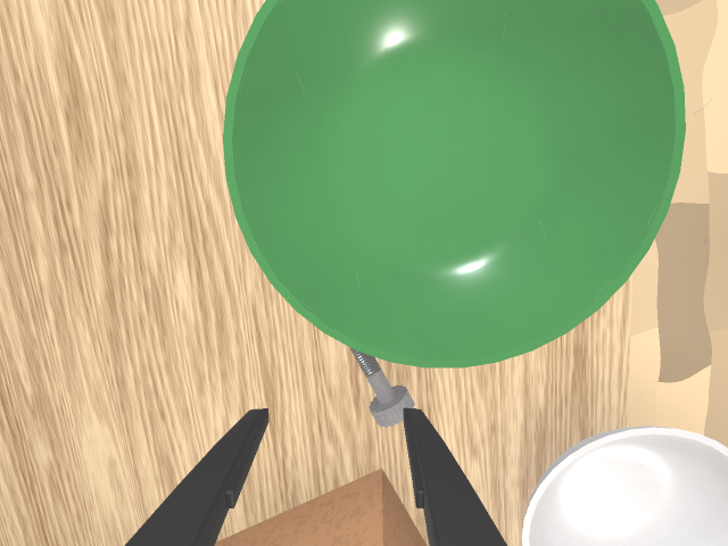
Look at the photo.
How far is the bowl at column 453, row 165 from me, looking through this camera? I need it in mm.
Approx. 169 mm
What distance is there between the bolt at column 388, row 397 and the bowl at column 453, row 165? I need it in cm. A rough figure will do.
Approx. 10 cm
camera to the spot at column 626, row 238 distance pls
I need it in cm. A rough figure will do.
Approx. 14 cm
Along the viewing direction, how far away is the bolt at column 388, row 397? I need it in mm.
Approx. 180 mm
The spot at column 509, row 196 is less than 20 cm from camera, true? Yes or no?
Yes
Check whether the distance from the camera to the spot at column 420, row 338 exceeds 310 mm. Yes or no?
No
